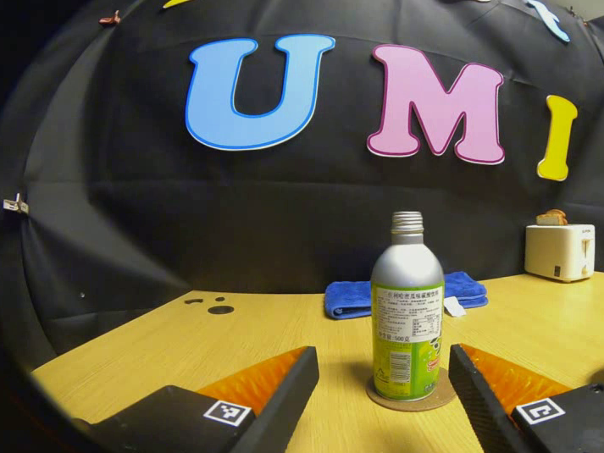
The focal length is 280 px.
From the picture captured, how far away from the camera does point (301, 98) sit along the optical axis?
45.7 centimetres

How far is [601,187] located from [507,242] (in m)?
0.419

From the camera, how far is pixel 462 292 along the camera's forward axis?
16.35 inches

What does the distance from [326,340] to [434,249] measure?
33.9 centimetres

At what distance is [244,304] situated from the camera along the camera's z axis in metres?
0.511

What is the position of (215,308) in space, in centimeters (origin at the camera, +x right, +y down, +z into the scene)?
(-17.6, 17.4, 48.6)

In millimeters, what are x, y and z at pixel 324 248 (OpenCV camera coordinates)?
(43, 49, 532)

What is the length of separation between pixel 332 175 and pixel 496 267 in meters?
0.474

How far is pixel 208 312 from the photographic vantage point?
464 millimetres

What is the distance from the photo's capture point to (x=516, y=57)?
0.400 metres

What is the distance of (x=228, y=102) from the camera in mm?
465

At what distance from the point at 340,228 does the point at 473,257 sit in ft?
1.066

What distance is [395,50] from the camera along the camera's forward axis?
430 millimetres

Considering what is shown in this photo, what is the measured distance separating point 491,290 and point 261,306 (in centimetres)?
48.3

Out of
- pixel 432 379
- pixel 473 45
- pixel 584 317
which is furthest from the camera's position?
pixel 473 45

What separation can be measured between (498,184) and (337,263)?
1.371 ft

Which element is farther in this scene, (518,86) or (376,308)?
(518,86)

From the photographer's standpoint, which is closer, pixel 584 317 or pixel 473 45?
pixel 584 317

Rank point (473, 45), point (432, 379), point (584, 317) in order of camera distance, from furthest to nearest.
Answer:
point (473, 45)
point (584, 317)
point (432, 379)

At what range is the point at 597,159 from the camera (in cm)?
40.6

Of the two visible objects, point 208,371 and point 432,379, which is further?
point 208,371

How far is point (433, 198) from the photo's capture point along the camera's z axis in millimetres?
498

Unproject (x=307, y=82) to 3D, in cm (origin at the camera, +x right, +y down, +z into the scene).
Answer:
(-0.8, -30.8, 45.2)
